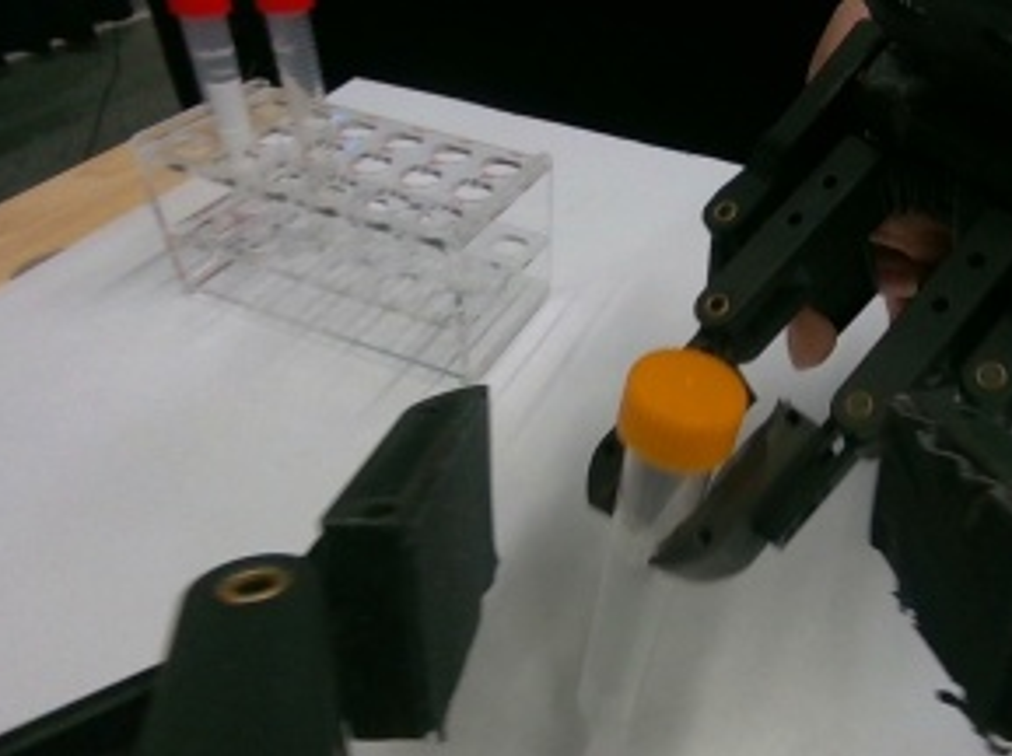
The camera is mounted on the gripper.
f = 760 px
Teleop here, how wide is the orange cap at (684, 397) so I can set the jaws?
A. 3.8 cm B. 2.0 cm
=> B. 2.0 cm
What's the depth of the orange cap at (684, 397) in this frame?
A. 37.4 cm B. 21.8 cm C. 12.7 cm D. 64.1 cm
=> C. 12.7 cm
